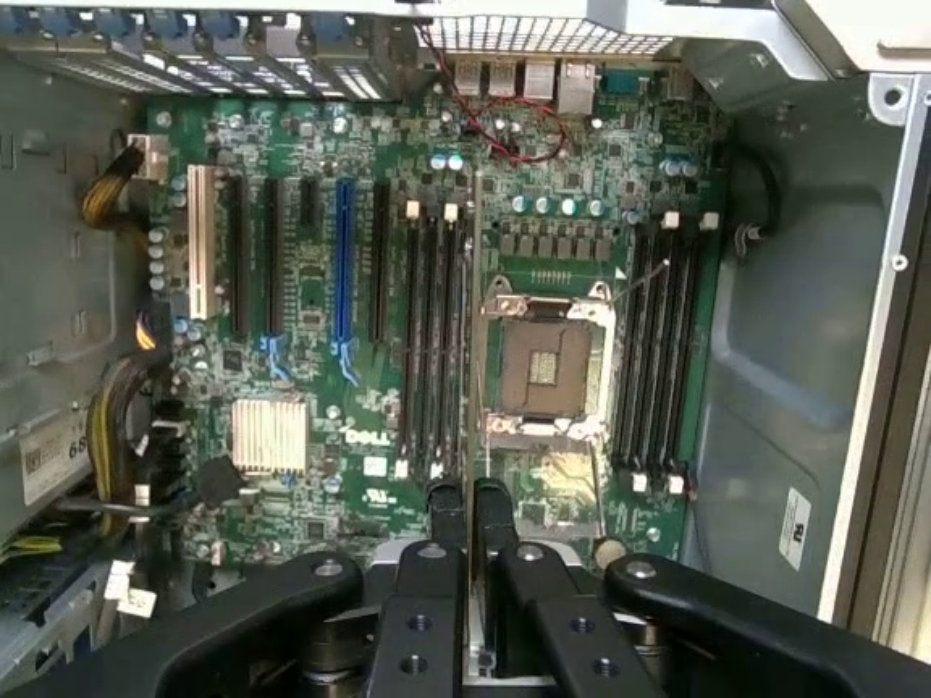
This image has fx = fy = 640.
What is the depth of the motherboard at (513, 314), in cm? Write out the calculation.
True span ≈ 30.5 cm
Edge pixels: (174, 321), (711, 311)
Span in the image = √((711 − 174)² + (321 − 311)²) = 537 px
Distance from the camera = focal length × true span ÷ span in the image = 640 × 30.5 ÷ 537 = 36.4 cm
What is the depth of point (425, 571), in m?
0.104
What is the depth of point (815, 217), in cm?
25.7
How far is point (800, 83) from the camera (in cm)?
21.1
